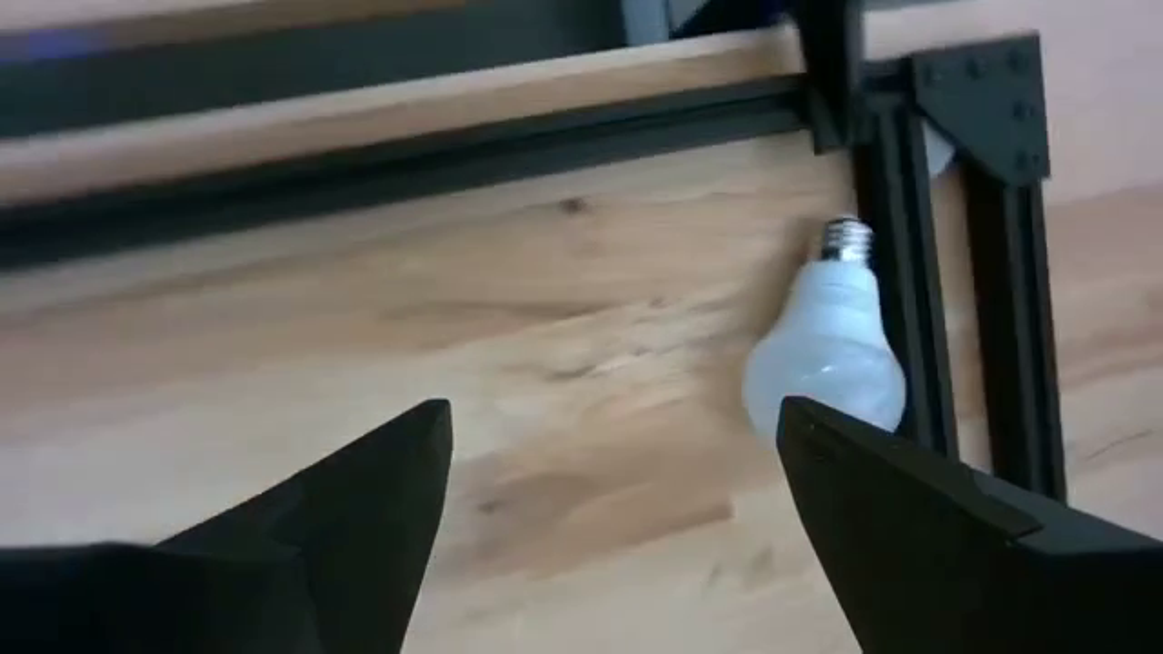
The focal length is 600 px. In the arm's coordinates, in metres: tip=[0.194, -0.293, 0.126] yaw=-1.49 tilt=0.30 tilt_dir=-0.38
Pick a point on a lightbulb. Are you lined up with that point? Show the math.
Lightbulb: at (827, 355)
Going straight down, the gripper lands at: (558, 341)
Offset right in the image ~ 0.097 m
Offset up in the image ~ -0.003 m
Image right, in the arm's axes = (cos(yaw), sin(yaw)) = (cos(-1.49), sin(-1.49)) = (0.081, -0.997)
Image up, in the arm's axes = (-sin(yaw), cos(yaw)) = (0.997, 0.081)
Move = offset right * image right + offset up * image up = 0.097 * (0.081, -0.997) + (-0.003) * (0.997, 0.081) = (0.005, -0.097) m
New position = tip + move = (0.194, -0.293) + (0.005, -0.097) = (0.199, -0.390) m
Length of the move = sqrt(0.005**2 + (-0.097)**2) = 0.097 m
Lined up (within 0.02 m)? 0.097 >= 0.02, so no
